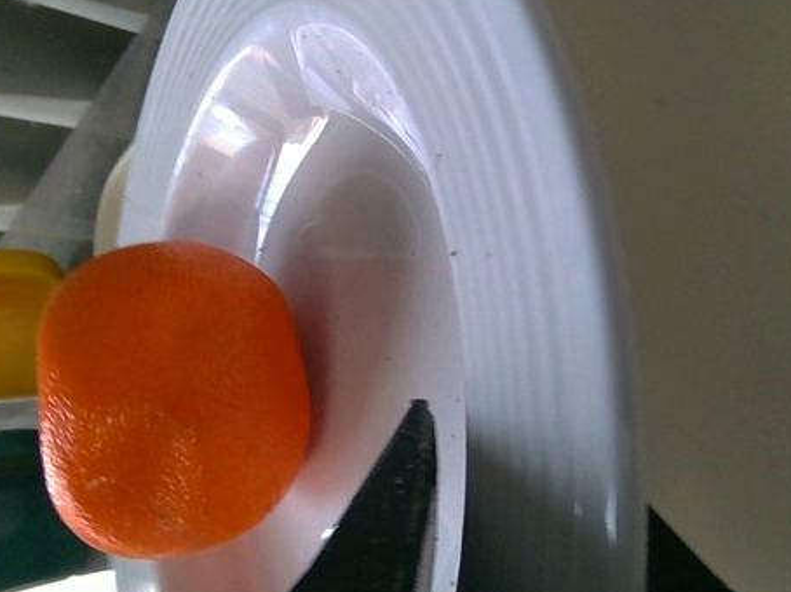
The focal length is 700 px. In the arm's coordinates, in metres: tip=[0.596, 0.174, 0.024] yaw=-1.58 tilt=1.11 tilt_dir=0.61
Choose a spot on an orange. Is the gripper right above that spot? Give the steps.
Orange: pixel (173, 382)
Where the gripper would land: (626, 432)
Gap right in the image ~ -0.070 m
Gap up in the image ~ 0.009 m
Image right, in the arm's axes = (cos(yaw), sin(yaw)) = (cos(-1.58), sin(-1.58)) = (-0.009, -1.000)
Image up, in the arm's axes = (-sin(yaw), cos(yaw)) = (1.000, -0.009)
Move = gap right * image right + gap up * image up = -0.070 * (-0.009, -1.000) + 0.009 * (1.000, -0.009) = (0.010, 0.070) m
Goal = tip + move = (0.596, 0.174) + (0.010, 0.070) = (0.606, 0.244) m
Distance to move = sqrt(0.010**2 + 0.070**2) = 0.071 m
Lined up (within 0.02 m)? 0.071 >= 0.02, so no
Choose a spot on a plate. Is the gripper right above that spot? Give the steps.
Plate: pixel (363, 124)
Where the gripper would land: (626, 432)
Gap right in the image ~ -0.040 m
Gap up in the image ~ 0.065 m
Image right, in the arm's axes = (cos(yaw), sin(yaw)) = (cos(-1.58), sin(-1.58)) = (-0.009, -1.000)
Image up, in the arm's axes = (-sin(yaw), cos(yaw)) = (1.000, -0.009)
Move = gap right * image right + gap up * image up = -0.040 * (-0.009, -1.000) + 0.065 * (1.000, -0.009) = (0.065, 0.039) m
Goal = tip + move = (0.596, 0.174) + (0.065, 0.039) = (0.661, 0.213) m
Distance to move = sqrt(0.065**2 + 0.039**2) = 0.076 m
Lined up (within 0.02 m)? 0.076 >= 0.02, so no
